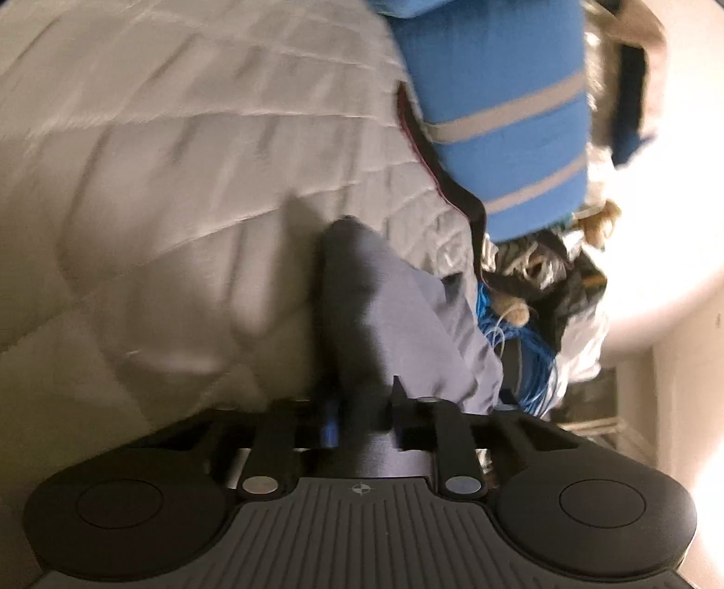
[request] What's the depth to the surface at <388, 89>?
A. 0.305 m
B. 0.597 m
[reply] A.
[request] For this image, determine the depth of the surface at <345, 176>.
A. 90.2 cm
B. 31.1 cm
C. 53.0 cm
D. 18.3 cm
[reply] D.
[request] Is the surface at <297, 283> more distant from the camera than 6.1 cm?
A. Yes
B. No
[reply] A.
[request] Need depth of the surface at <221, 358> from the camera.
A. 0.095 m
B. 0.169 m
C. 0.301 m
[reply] A.
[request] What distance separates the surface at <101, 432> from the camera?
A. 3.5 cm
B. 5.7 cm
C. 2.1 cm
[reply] B.
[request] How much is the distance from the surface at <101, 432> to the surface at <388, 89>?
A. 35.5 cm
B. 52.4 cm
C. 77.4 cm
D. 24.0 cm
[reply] A.
